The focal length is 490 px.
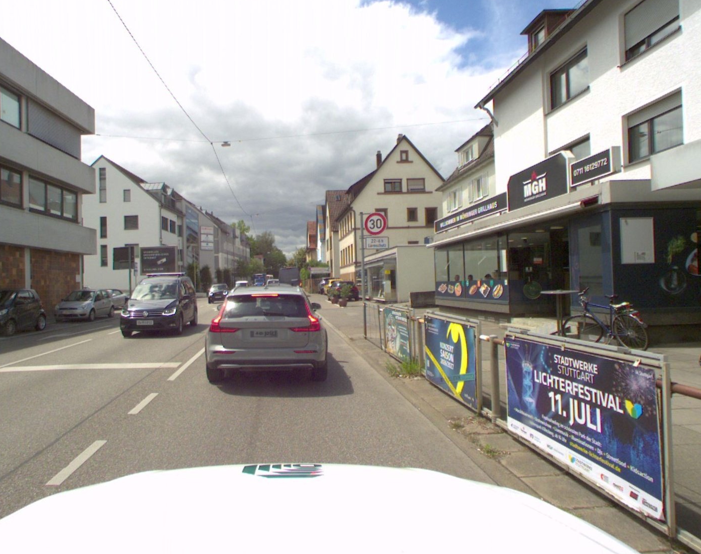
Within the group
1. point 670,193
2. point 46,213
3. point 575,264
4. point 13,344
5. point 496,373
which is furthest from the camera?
point 46,213

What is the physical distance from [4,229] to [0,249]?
1.10 metres

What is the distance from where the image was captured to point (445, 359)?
21.0ft

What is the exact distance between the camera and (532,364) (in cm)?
431

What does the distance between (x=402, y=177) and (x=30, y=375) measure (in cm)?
3791

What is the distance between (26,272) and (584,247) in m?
22.6

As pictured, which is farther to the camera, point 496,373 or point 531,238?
point 531,238

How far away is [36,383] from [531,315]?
1212 cm

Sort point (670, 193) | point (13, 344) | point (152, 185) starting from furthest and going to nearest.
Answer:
point (152, 185)
point (13, 344)
point (670, 193)

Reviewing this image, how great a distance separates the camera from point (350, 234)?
44.5 meters

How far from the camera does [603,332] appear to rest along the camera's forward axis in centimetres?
1031

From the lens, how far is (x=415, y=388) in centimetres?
685

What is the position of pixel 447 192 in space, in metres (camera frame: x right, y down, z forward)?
(6.65, -6.03, 36.77)

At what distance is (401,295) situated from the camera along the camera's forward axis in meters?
27.0

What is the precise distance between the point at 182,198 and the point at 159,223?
10.2m

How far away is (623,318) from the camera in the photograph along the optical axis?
9.91 metres

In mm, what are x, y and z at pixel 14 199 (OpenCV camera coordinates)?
(-15590, -3567, 20400)

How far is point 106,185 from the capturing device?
52100 millimetres

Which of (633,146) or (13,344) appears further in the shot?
(633,146)

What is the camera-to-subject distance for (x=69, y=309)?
1965 cm

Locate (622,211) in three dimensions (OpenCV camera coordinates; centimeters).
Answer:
(507, -124, 1026)

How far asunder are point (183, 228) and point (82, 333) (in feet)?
162

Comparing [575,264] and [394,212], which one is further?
[394,212]
